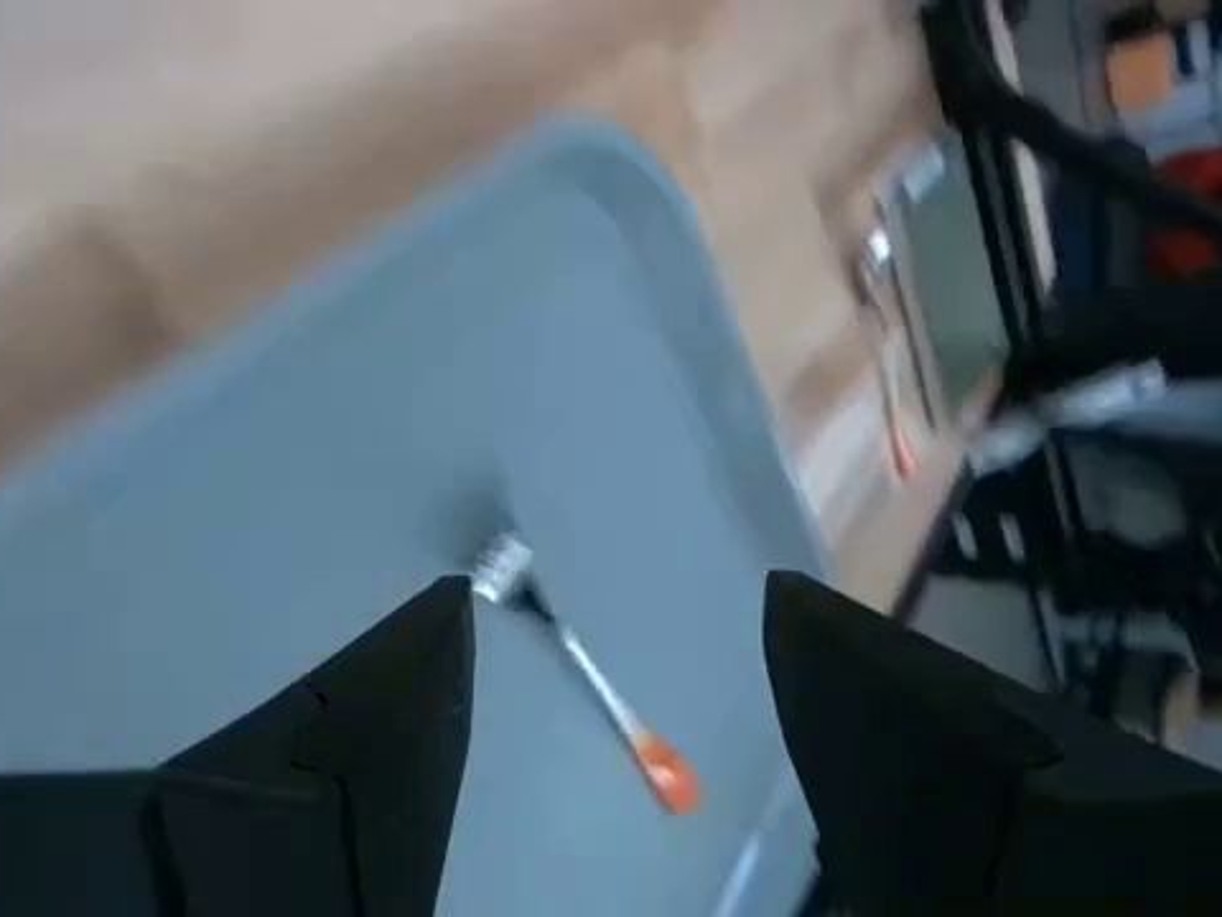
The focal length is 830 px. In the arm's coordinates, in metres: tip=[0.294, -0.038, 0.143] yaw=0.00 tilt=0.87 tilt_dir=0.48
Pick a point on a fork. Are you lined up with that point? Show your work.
Fork: pixel (586, 676)
Going straight down, the gripper lands at: (155, 547)
Error right in the picture ≈ 0.165 m
Error up in the picture ≈ -0.060 m
Picture right, in the arm's axes = (cos(yaw), sin(yaw)) = (cos(0.00), sin(0.00)) = (1.000, 0.000)
Picture up, in the arm's axes = (-sin(yaw), cos(yaw)) = (0.000, 1.000)
Move = error right · picture right + error up · picture up = 0.165 · (1.000, 0.000) + (-0.060) · (0.000, 1.000) = (0.165, -0.060) m
Goal = tip + move = (0.294, -0.038) + (0.165, -0.060) = (0.459, -0.098) m
Length of the move = √(0.165² + (-0.060)²) = 0.176 m
Lined up (within 0.02 m)? 0.176 ≥ 0.02, so no
